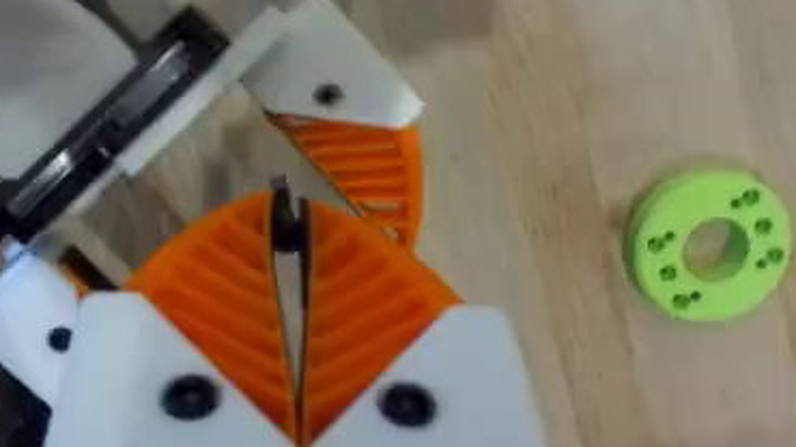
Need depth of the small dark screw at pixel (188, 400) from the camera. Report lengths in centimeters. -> About 14.1 centimeters.
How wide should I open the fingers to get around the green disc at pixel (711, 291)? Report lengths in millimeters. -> About 91 millimeters.
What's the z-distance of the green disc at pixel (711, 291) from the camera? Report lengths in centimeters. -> About 44.8 centimeters.
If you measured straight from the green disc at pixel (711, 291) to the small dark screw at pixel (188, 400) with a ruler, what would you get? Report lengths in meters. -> About 0.402 meters.
